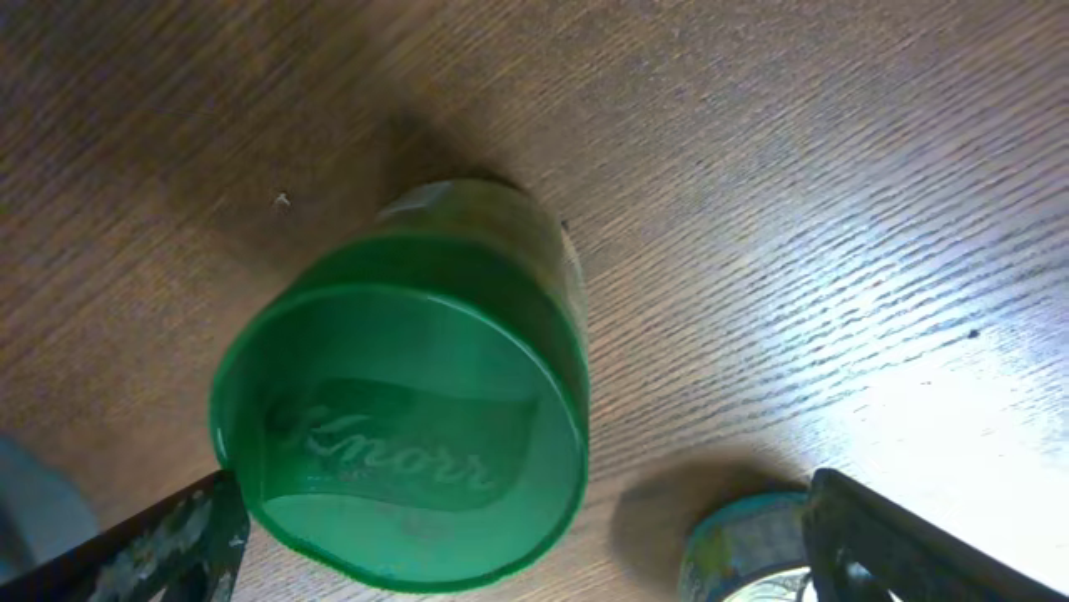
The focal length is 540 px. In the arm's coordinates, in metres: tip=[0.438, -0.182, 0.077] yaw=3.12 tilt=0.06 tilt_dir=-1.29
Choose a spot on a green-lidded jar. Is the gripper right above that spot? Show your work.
Green-lidded jar: pixel (410, 417)
Spot straight below the gripper: (528, 498)
Error right in the image: about -0.019 m
Error up in the image: about 0.018 m
Image right, in the arm's axes = (cos(yaw), sin(yaw)) = (cos(3.12), sin(3.12)) = (-1.000, 0.022)
Image up, in the arm's axes = (-sin(yaw), cos(yaw)) = (-0.022, -1.000)
Move = error right * image right + error up * image up = -0.019 * (-1.000, 0.022) + 0.018 * (-0.022, -1.000) = (0.019, -0.018) m
Target = tip + move = (0.438, -0.182) + (0.019, -0.018) = (0.457, -0.200) m
Length of the move = sqrt(0.019^2 + (-0.018)^2) = 0.026 m
Lined up (within 0.02 m)? 0.026 >= 0.02, so no
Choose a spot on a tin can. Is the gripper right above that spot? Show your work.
Tin can: pixel (754, 544)
Spot straight below the gripper: (528, 498)
Error right in the image: about 0.075 m
Error up in the image: about -0.073 m
Image right, in the arm's axes = (cos(yaw), sin(yaw)) = (cos(3.12), sin(3.12)) = (-1.000, 0.022)
Image up, in the arm's axes = (-sin(yaw), cos(yaw)) = (-0.022, -1.000)
Move = error right * image right + error up * image up = 0.075 * (-1.000, 0.022) + (-0.073) * (-0.022, -1.000) = (-0.073, 0.075) m
Target = tip + move = (0.438, -0.182) + (-0.073, 0.075) = (0.365, -0.107) m
Length of the move = sqrt((-0.073)^2 + 0.075^2) = 0.105 m
Lined up (within 0.02 m)? 0.105 >= 0.02, so no
